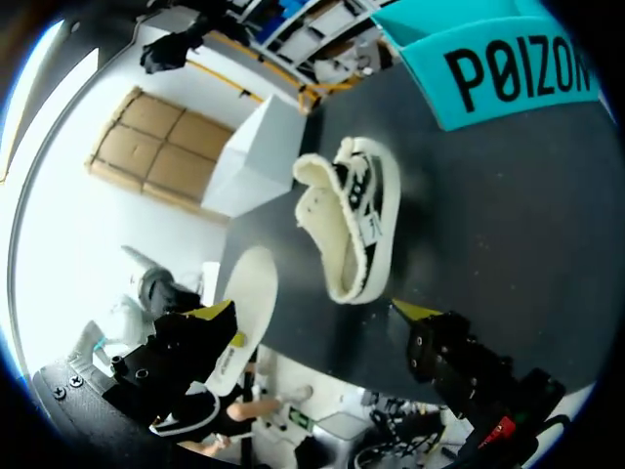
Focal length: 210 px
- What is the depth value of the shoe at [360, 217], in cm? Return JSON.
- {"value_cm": 23.4}
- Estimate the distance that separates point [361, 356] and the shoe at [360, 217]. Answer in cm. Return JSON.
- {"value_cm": 18.8}
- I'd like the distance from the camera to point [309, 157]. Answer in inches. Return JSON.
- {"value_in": 9.0}
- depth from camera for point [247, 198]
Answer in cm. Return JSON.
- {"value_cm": 58.2}
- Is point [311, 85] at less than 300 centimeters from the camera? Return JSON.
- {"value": true}
